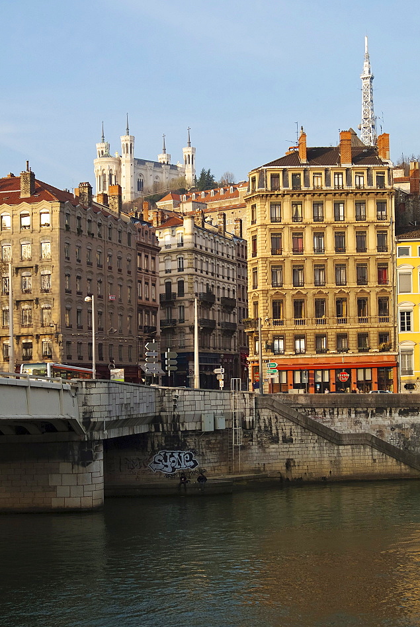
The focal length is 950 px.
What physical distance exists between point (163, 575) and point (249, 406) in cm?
3055

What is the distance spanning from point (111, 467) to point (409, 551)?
1025 inches

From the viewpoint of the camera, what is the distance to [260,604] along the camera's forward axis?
3719 cm

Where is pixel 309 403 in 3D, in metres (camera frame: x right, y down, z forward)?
(7.83, 7.13, 75.33)

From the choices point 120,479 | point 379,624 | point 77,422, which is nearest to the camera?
point 379,624

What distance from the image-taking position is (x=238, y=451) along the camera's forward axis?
70.6 metres

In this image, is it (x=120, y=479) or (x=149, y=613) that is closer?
(x=149, y=613)

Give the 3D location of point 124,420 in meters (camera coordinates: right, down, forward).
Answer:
(-5.41, 6.81, 60.47)

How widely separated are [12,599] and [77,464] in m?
17.4

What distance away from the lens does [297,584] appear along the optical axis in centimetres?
4007

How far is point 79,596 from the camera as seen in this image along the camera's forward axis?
38.5m

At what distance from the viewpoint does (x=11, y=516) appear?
56021 mm

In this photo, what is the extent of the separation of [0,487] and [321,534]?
770 inches

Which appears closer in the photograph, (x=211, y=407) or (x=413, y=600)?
(x=413, y=600)

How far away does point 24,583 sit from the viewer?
1596 inches

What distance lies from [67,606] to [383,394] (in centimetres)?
4314

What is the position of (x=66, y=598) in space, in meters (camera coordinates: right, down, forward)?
(-5.75, 11.41, 38.26)

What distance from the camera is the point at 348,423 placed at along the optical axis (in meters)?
74.8

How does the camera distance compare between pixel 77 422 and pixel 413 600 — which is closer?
pixel 413 600

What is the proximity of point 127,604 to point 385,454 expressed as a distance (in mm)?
39322

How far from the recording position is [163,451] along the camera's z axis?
217 ft

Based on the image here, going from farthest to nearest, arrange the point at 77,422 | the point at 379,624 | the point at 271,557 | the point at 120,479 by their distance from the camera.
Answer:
the point at 120,479
the point at 77,422
the point at 271,557
the point at 379,624

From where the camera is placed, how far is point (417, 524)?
52.7 metres
